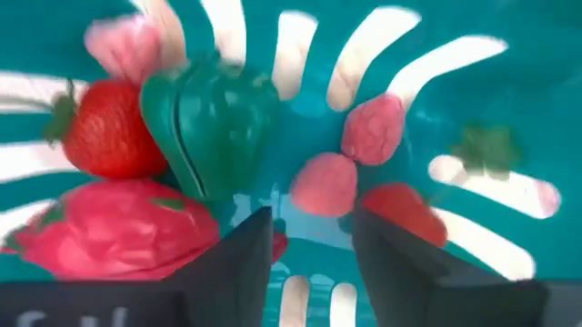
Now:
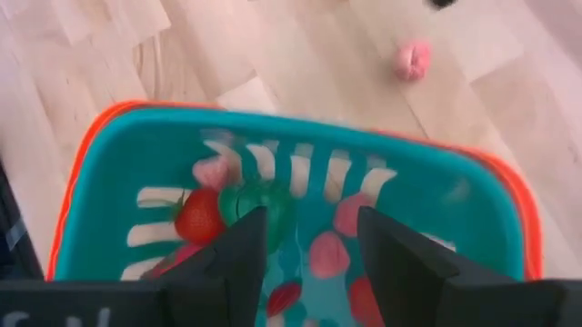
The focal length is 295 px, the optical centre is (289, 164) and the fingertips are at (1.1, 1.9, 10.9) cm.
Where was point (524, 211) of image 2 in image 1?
out of view
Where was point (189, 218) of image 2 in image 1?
[89, 135]
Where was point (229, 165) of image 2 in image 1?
[159, 33]
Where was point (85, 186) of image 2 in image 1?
out of view
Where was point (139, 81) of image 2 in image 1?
out of view
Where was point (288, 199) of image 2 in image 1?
[273, 101]
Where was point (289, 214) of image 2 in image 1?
[274, 127]
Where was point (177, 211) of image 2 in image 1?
[64, 121]
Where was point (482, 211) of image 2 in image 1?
out of view
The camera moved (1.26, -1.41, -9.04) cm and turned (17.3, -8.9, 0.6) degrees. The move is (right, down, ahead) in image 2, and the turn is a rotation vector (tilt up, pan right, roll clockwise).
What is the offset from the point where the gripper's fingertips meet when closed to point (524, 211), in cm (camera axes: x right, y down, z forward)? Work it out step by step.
Match in image 1: out of view, so can't triangulate
Depth ≈ 12.9 cm
Right of the camera = (x - centre x) × depth / focal length = (524 - 289) × 12.9 / 295 = 10.3 cm
Down from the camera = (y - centre y) × depth / focal length = (211 - 164) × 12.9 / 295 = 2.1 cm
From the fingertips = (right, down, depth) - fingertips = (10.3, 2.1, 12.9) - (1.1, 1.9, 10.9) = (9.2, 0.2, 2.0) cm
Is that point where the fingertips would close? no
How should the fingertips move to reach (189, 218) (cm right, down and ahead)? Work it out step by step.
Match in image 1: (89, 135)
Lens distortion: small
Corrected for the turn = (89, 135) rotated by (-17.3, 8.9, -0.6) degrees = (148, 226)
Shift in x = 148 - 189 = -41 px
Pixels from centre = 148 - 289 = -141 px
Depth = (focal length × move right - pixels from centre × move ahead) / shift = (295 × 1.26 - (-141) × (-9.04)) / (-41) = (371.7 - 1274.64) / (-41) = -902.94 / (-41) = 22.0 cm
Right of the camera = (x - centre x) × depth / focal length = (189 - 289) × 22.0 / 295 = -7.5 cm
Down from the camera = (y - centre y) × depth / focal length = (218 - 164) × 22.0 / 295 = 4.0 cm
From the fingertips = (right, down, depth) - fingertips = (-7.5, 4.0, 22.0) - (1.1, 1.9, 10.9) = (-8.6, 2.1, 11.1) cm
Is that point where the fingertips would close? no
